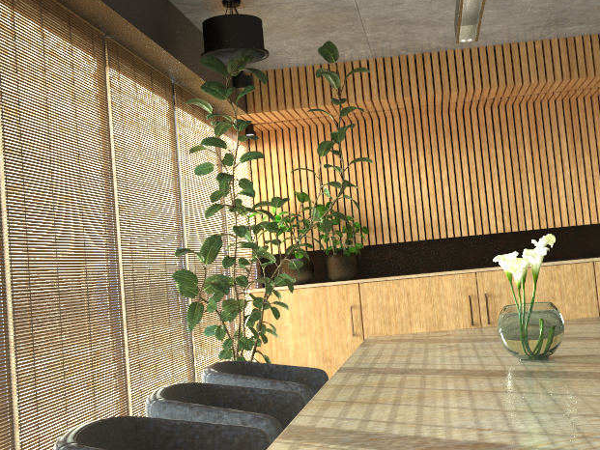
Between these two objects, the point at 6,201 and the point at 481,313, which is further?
the point at 481,313

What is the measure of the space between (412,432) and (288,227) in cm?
714

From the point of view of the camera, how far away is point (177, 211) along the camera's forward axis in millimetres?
6947

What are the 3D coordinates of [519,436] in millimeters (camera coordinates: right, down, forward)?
(567, 549, 2199)

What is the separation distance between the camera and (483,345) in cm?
453

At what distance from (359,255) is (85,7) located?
5.41m

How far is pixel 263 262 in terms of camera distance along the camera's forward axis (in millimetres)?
10060

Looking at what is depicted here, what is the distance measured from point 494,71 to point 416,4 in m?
1.83

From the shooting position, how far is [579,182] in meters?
9.37

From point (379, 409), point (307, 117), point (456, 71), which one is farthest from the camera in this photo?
point (307, 117)

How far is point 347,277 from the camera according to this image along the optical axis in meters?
9.27

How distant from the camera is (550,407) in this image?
2.55 meters

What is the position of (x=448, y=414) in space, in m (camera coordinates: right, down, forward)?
(0.46, 0.58, 2.62)

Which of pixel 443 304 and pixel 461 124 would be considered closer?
pixel 443 304

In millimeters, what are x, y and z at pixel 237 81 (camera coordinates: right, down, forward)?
(-600, -1379, 8262)

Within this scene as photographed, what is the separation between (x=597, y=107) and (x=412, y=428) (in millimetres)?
7725

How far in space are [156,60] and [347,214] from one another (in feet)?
12.6

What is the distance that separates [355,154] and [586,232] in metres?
2.77

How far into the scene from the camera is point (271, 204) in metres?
8.35

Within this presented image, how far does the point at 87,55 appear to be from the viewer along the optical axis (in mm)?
5382

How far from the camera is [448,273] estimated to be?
8912 mm

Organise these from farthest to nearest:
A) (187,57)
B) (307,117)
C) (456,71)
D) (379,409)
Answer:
(307,117) > (456,71) > (187,57) > (379,409)

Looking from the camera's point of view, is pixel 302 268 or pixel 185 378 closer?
pixel 185 378
